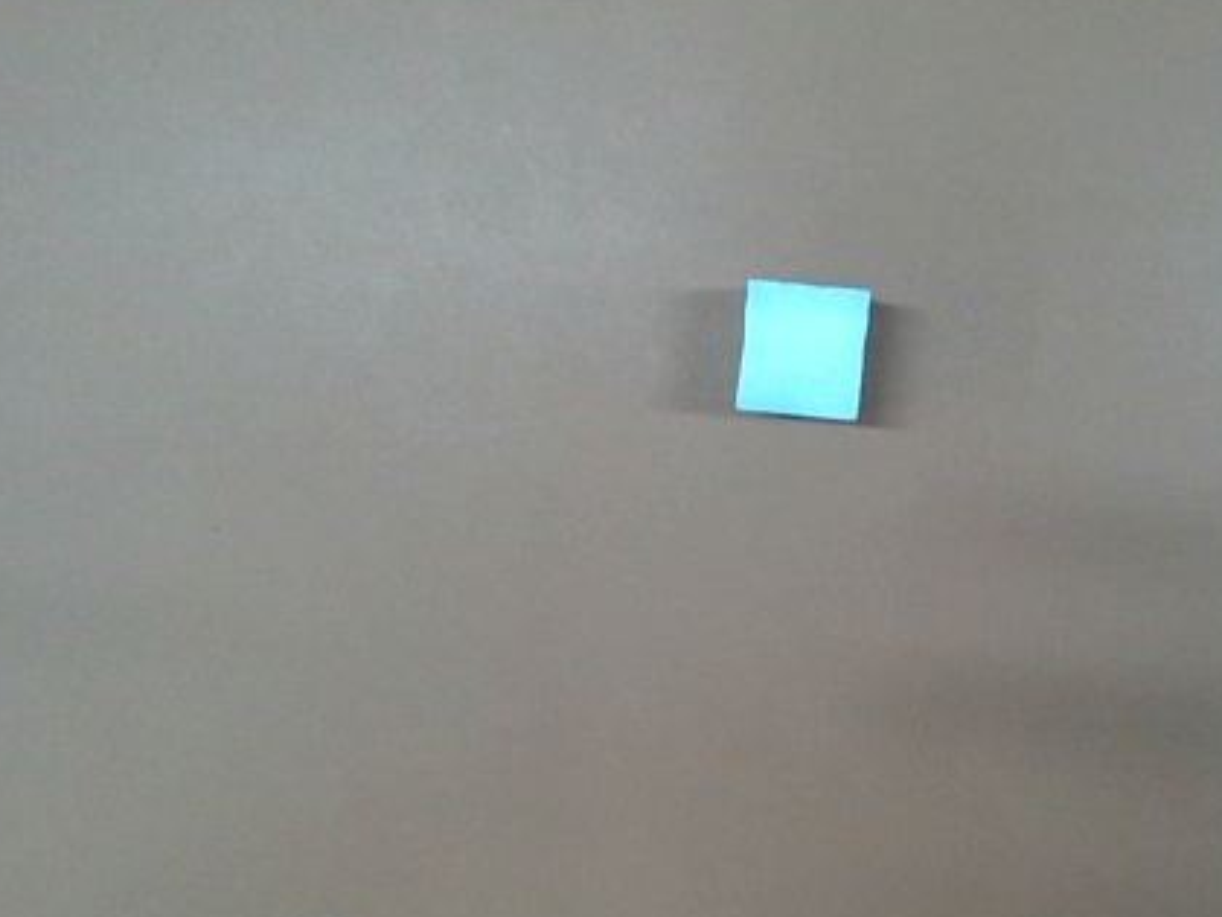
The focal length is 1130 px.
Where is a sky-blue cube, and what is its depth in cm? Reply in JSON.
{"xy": [807, 330], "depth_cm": 53.6}
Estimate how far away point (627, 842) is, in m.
0.651
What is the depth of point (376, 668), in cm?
64.0
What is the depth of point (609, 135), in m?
0.584
